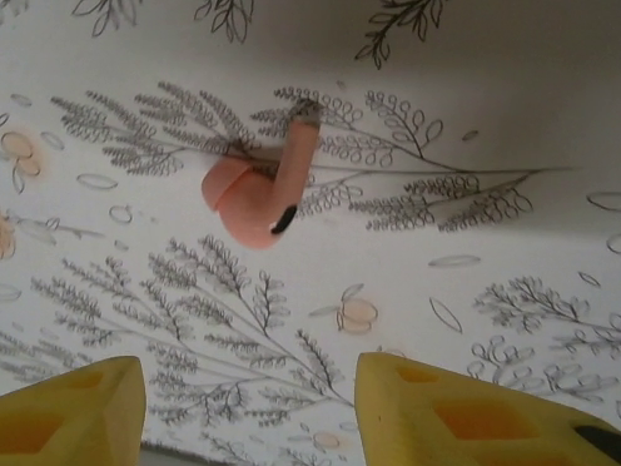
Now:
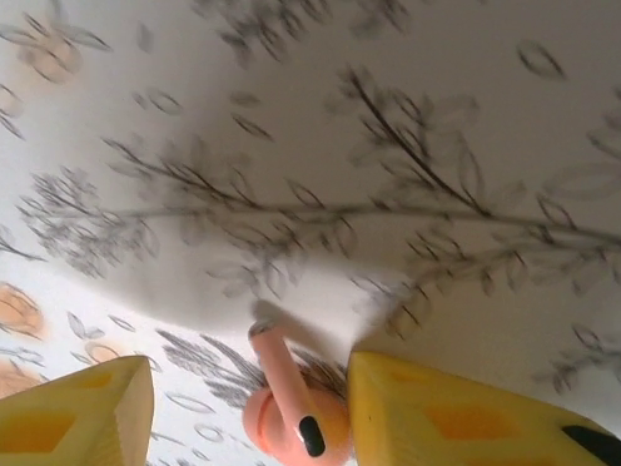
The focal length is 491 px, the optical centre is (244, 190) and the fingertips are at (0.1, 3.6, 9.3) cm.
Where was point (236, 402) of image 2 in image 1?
[131, 167]
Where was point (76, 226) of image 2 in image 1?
out of view
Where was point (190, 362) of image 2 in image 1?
[84, 128]
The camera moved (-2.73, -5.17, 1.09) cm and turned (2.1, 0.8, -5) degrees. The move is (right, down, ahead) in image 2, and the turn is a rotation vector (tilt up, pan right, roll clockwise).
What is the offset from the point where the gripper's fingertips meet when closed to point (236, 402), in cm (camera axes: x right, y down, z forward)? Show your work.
Same point in image 1: (131, 167)
Lens distortion: small
With the camera's turn undone = (131, 167) rotated by (-2.1, -0.8, 5) degrees = (126, 175)
Shift in y = 175 - 402 = -227 px
Pixels from centre = 175 - 190 = -15 px
Depth = (focal length × move down - pixels from centre × move ahead) / shift = (491 × (-5.17) - (-15) × 1.09) / (-227) = (-2538.47 - (-16.35)) / (-227) = -2522.12 / (-227) = 11.1 cm
Right of the camera = (x - centre x) × depth / focal length = (236 - 244) × 11.1 / 491 = -0.2 cm
Down from the camera = (y - centre y) × depth / focal length = (402 - 190) × 11.1 / 491 = 4.8 cm
From the fingertips = (right, down, depth) - fingertips = (-0.2, 4.8, 11.1) - (0.1, 3.6, 9.3) = (-0.3, 1.2, 1.8) cm
Between the fingers? no
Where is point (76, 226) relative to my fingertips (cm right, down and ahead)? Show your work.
Same point in image 1: out of view, so can't triangulate
Depth by eye ≈ 9.5 cm
Right of the camera = (x - centre x) × depth / focal length = (76 - 244) × 9.5 / 491 = -3.3 cm
Down from the camera = (y - centre y) × depth / focal length = (226 - 190) × 9.5 / 491 = 0.7 cm
From the fingertips = (right, down, depth) - fingertips = (-3.3, 0.7, 9.5) - (0.1, 3.6, 9.3) = (-3.4, -2.9, 0.2) cm
Between the fingers? no
